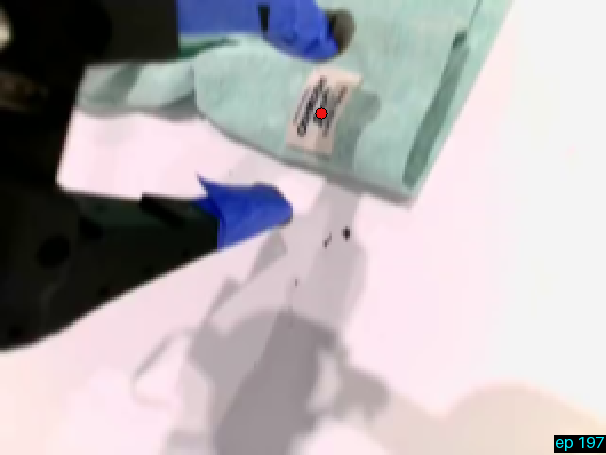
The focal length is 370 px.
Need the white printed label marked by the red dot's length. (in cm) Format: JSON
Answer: {"value_cm": 2.3}
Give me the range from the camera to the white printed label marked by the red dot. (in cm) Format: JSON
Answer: {"value_cm": 9.7}
